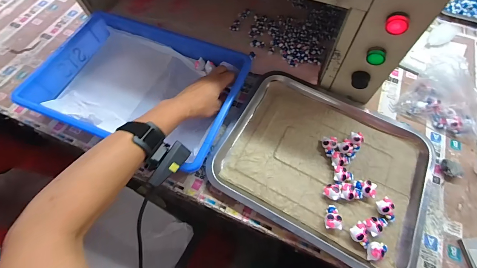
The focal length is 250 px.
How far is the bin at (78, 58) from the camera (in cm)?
49.3
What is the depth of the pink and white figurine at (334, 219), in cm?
40.7
